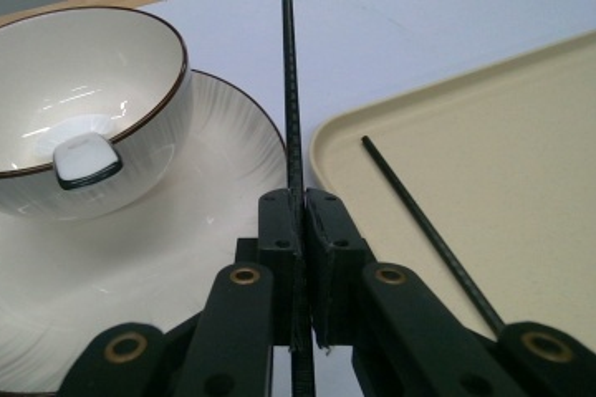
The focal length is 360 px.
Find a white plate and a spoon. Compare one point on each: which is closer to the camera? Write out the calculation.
White plate: at (224, 149), depth ≈ 20.5 cm
Spoon: at (83, 159), depth ≈ 10.1 cm
Compare the depths: 10.1 < 20.5
Closer to the camera: spoon
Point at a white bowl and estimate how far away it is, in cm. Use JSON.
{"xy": [33, 100], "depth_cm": 18.6}
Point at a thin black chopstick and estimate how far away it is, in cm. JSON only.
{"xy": [290, 100], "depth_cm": 13.1}
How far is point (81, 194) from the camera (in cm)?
13.6
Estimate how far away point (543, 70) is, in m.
0.25
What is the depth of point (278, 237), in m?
0.08
